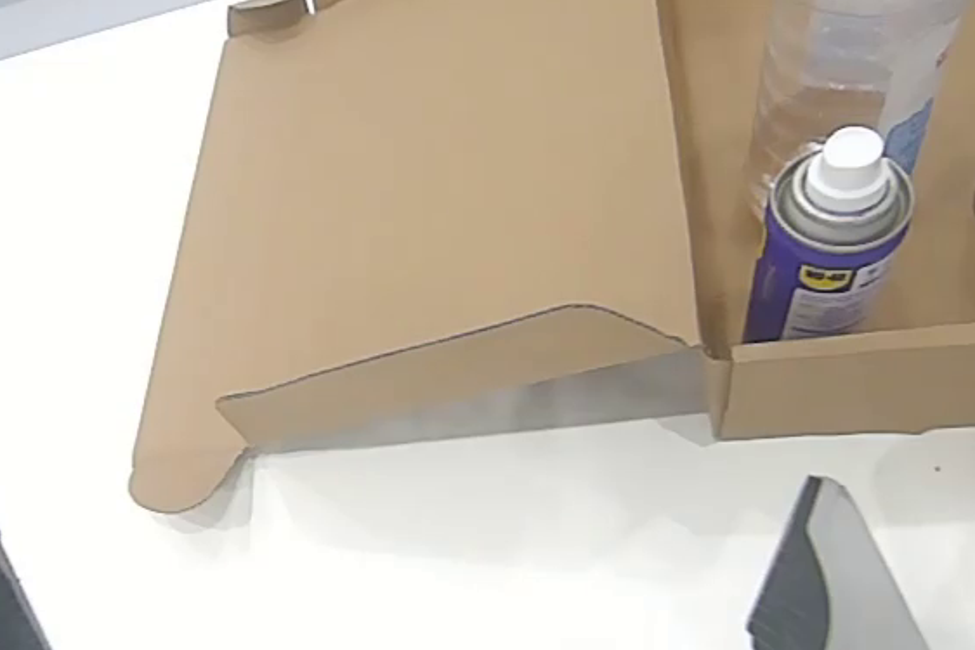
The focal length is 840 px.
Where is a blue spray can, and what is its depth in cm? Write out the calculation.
Location: (837, 214)
Edges: (765, 227), (894, 251)
Apparent size = sqrt((894 - 765)**2 + (251 - 227)**2) = 131 px
Physical size ~ 4.0 cm
Distance from the camera = focal length * physical size / apparent size = 840 * 4.0 / 131 = 25.6 cm
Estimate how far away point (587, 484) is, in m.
0.348
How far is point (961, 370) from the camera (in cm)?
28.2
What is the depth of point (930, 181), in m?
0.363
